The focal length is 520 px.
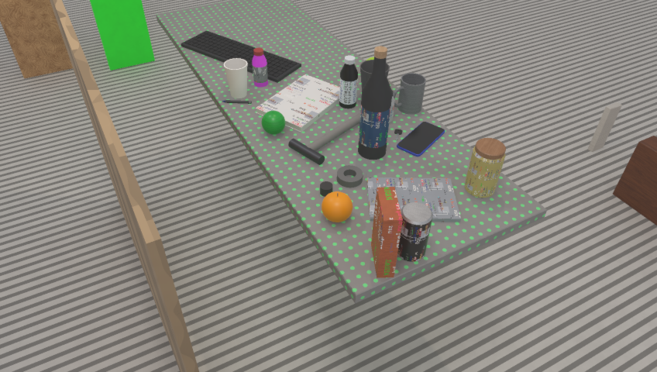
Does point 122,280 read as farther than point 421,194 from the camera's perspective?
Yes

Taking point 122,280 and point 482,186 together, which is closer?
point 482,186

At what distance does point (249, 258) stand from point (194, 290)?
273 mm

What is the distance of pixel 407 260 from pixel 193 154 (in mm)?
1960

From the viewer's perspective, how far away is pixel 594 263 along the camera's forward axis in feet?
7.557

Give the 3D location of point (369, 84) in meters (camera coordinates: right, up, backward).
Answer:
(0.101, 0.246, -1.272)

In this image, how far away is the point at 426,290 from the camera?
217.9cm

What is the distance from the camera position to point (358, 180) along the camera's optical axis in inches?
51.39

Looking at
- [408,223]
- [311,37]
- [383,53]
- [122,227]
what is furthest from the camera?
[122,227]

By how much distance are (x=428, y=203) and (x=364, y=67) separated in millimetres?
540

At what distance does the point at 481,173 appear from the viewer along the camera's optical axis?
1238mm

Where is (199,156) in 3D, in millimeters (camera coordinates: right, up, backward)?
(-696, 161, -2826)

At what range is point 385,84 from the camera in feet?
4.159

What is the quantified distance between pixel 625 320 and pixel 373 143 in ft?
4.722

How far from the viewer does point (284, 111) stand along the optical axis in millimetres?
1534

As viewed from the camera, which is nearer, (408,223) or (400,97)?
(408,223)

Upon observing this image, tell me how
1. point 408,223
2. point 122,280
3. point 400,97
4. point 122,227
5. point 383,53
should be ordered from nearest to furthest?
point 408,223 < point 383,53 < point 400,97 < point 122,280 < point 122,227

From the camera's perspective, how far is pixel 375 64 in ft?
4.074

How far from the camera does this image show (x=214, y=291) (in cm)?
215.9

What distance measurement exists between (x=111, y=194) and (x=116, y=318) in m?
0.761

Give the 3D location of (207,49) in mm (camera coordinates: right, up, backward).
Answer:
(-421, 475, -1817)

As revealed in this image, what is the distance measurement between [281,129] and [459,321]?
1.130 m

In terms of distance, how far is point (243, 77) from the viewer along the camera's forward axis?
1.568m
